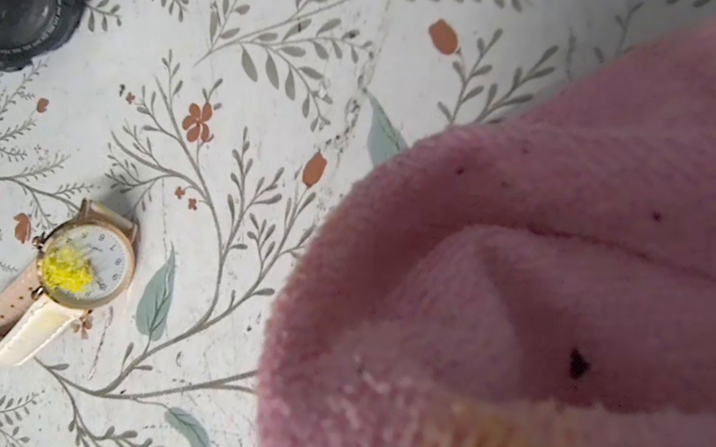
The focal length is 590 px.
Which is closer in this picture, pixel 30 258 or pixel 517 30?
pixel 517 30

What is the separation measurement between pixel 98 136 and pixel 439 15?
133mm

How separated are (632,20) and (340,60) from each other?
0.252 feet

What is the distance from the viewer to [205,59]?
0.651 ft

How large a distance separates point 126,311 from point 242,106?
0.271ft

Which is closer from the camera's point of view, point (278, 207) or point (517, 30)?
point (517, 30)

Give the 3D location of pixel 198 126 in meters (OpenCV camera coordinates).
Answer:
(-0.055, -0.030, 0.199)

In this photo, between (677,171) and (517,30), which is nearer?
(677,171)

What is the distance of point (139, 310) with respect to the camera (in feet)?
0.680

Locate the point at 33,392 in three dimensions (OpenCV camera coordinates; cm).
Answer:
(-13.2, 6.4, 23.0)

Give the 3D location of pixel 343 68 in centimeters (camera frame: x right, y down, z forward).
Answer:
(-0.5, -4.2, 17.7)

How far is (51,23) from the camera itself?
21.6cm

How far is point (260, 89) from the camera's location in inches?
7.43

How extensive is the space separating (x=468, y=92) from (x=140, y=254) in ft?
0.411

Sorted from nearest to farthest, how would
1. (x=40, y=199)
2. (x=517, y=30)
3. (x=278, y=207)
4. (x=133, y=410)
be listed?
1. (x=517, y=30)
2. (x=278, y=207)
3. (x=133, y=410)
4. (x=40, y=199)

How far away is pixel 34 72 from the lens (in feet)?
0.773

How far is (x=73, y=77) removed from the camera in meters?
0.226

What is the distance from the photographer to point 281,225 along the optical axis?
18.4cm

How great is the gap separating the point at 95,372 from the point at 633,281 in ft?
0.614

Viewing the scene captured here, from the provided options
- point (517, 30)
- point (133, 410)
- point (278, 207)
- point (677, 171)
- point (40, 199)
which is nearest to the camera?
point (677, 171)

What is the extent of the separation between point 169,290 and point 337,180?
0.240 ft

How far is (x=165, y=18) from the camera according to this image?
8.14 inches

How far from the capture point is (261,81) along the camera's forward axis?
0.620 ft
